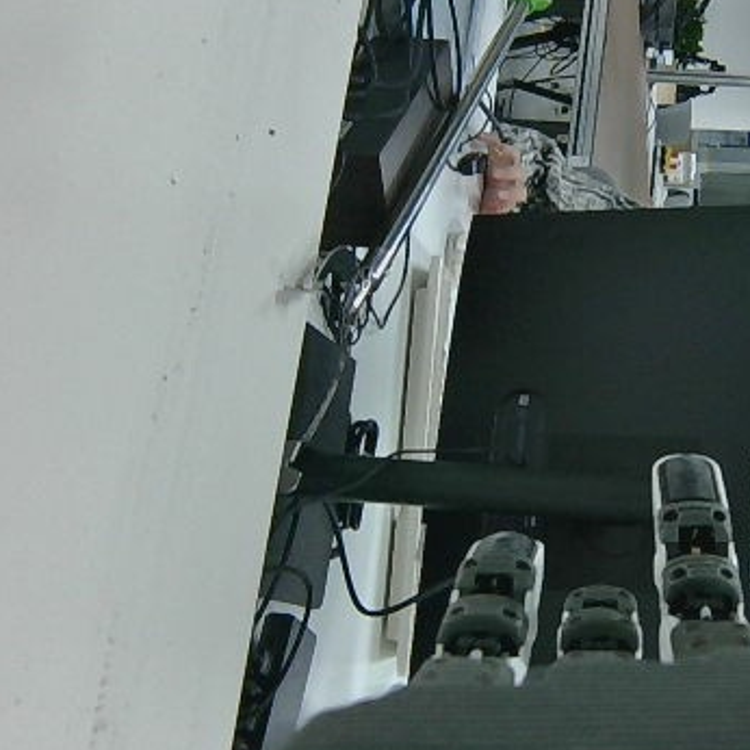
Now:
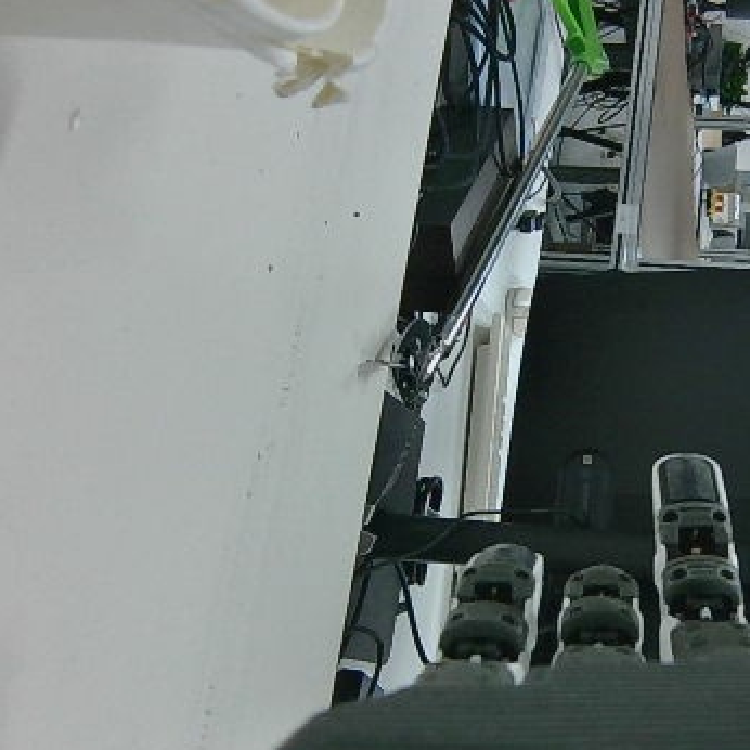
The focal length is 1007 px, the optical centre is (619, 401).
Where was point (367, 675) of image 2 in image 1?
[297, 618]
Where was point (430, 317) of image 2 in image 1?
[359, 251]
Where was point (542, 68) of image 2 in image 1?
[482, 2]
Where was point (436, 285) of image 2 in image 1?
[365, 216]
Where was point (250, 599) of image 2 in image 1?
[157, 526]
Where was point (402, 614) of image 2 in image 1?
[335, 559]
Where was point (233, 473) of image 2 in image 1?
[134, 394]
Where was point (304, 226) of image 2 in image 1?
[213, 140]
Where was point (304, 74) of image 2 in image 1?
out of view
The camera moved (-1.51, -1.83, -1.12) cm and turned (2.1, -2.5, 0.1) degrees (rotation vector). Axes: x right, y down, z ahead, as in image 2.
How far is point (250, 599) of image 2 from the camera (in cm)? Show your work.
Match in image 1: (157, 526)
Lens distortion: small
Corrected for the turn = (157, 526) rotated by (-2.1, 2.5, -0.1) degrees = (207, 562)
Shift in x = 207 - 250 = -43 px
Pixels from centre = 207 - 619 = -412 px
Depth = (focal length * move right - pixels from centre * move ahead) / shift = (1007 * (-1.51) - (-412) * (-1.12)) / (-43) = (-1520.57 - 461.44) / (-43) = -1982.01 / (-43) = 46.1 cm
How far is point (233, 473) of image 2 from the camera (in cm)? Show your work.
Match in image 1: (134, 394)
Lens distortion: small
Corrected for the turn = (134, 394) rotated by (-2.1, 2.5, -0.1) degrees = (187, 431)
Shift in x = 187 - 233 = -46 px
Pixels from centre = 187 - 619 = -432 px
Depth = (focal length * move right - pixels from centre * move ahead) / shift = (1007 * (-1.51) - (-432) * (-1.12)) / (-46) = (-1520.57 - 483.84) / (-46) = -2004.41 / (-46) = 43.6 cm
